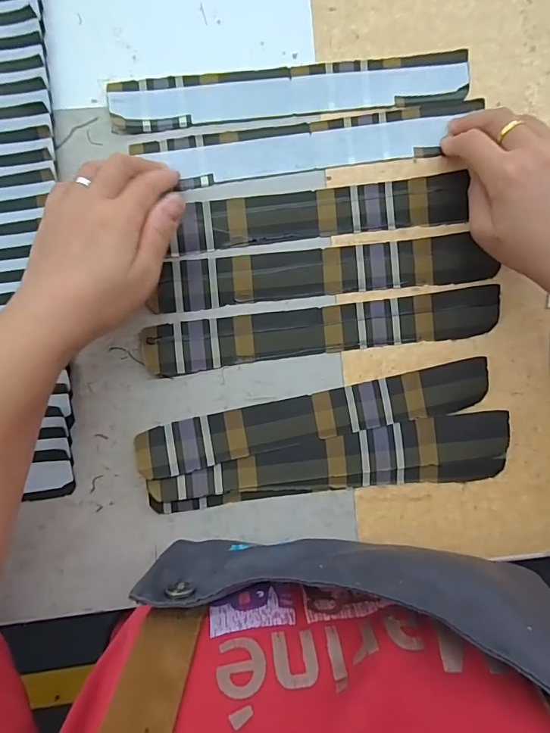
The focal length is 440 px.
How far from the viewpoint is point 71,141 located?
1.033ft

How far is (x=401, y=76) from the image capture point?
326 mm

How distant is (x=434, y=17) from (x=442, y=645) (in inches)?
15.94

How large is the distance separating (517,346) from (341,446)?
0.510ft

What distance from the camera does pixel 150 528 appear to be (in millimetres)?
324

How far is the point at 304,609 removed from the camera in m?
0.21

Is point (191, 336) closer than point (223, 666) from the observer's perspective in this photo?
No

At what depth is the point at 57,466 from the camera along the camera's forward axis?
307 millimetres

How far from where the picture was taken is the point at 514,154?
26.9cm

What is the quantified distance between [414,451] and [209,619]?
0.19m

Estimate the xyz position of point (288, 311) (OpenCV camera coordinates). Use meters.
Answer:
(0.010, -0.041, 0.329)

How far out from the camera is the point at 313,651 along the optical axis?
19.6 cm

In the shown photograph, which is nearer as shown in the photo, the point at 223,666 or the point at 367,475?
the point at 223,666

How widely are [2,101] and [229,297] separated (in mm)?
206

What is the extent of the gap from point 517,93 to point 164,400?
1.146 ft

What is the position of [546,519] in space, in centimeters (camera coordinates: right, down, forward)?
(20.6, 11.6, 33.3)

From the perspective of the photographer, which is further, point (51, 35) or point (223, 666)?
point (51, 35)

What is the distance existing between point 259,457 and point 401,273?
0.17 m

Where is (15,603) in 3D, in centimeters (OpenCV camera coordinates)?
(-18.7, 17.0, 31.7)

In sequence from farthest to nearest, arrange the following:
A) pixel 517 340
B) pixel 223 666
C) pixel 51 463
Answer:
pixel 517 340 > pixel 51 463 > pixel 223 666

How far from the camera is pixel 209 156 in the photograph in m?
0.32

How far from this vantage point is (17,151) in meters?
0.31

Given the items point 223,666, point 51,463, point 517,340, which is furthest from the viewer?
point 517,340
